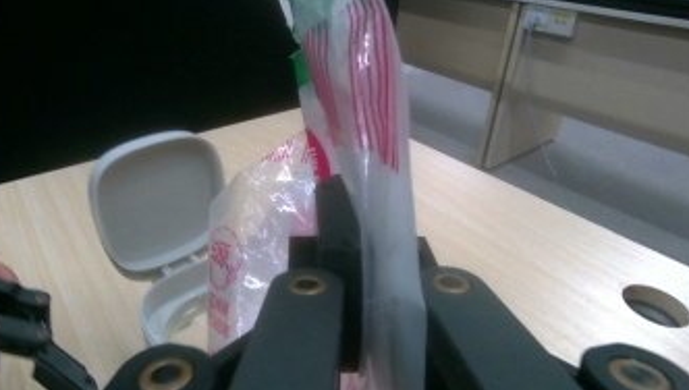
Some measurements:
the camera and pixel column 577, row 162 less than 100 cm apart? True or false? false
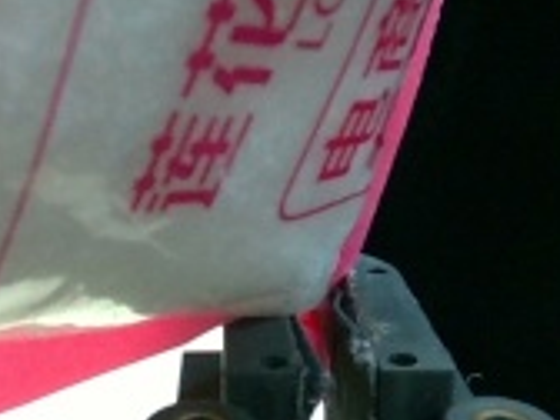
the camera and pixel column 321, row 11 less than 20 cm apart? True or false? true
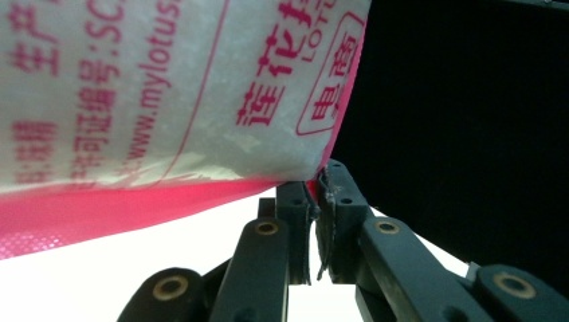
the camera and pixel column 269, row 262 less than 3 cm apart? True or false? false
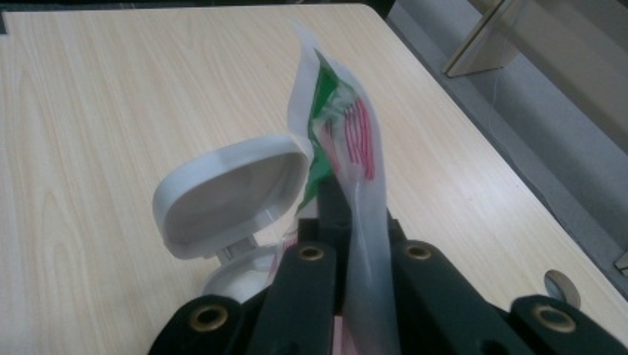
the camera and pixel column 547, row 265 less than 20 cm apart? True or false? false
